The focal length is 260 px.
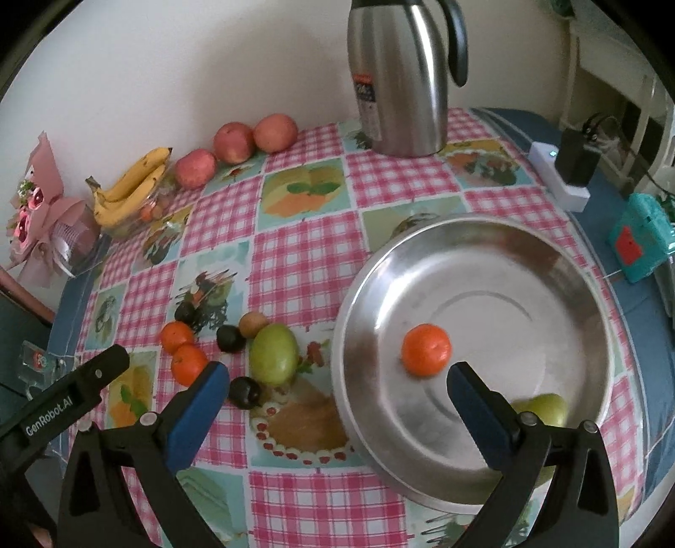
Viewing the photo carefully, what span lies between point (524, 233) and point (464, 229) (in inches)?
2.32

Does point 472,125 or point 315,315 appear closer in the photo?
point 315,315

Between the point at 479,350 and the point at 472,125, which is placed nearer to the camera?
the point at 479,350

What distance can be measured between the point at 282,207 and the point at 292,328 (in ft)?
0.510

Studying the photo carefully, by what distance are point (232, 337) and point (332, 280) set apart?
0.103 meters

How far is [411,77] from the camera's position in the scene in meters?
0.210

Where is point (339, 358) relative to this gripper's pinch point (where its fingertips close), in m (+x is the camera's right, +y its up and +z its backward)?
(0.001, -0.009, -0.038)

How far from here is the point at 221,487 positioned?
0.523ft

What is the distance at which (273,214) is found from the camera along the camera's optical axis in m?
0.295

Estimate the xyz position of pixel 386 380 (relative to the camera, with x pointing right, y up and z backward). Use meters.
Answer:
(0.037, -0.067, -0.183)

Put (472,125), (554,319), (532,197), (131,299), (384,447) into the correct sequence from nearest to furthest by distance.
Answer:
(384,447) < (554,319) < (532,197) < (131,299) < (472,125)

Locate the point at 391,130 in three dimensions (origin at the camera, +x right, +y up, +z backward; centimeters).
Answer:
(6.9, 20.2, -27.7)

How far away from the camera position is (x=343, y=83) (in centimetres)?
33.6

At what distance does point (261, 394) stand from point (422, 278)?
168mm

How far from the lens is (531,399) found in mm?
141

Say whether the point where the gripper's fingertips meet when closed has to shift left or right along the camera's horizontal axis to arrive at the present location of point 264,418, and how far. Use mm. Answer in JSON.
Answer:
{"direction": "left", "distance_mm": 60}

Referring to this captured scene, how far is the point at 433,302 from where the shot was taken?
20.4 cm

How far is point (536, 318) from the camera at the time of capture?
0.567 feet

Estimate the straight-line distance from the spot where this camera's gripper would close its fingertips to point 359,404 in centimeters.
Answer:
5.1

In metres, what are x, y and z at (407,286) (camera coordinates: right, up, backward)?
(0.059, 0.003, -0.211)

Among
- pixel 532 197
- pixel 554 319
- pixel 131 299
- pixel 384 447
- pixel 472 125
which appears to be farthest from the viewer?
pixel 472 125

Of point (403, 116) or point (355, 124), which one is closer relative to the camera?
point (403, 116)

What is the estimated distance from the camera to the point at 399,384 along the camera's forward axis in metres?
0.179

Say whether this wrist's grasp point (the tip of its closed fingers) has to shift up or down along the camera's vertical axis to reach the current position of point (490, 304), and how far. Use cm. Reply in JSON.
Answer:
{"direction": "up", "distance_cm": 2.4}

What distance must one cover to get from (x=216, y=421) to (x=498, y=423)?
218mm

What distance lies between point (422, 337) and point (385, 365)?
0.134 ft

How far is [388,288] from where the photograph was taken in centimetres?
20.6
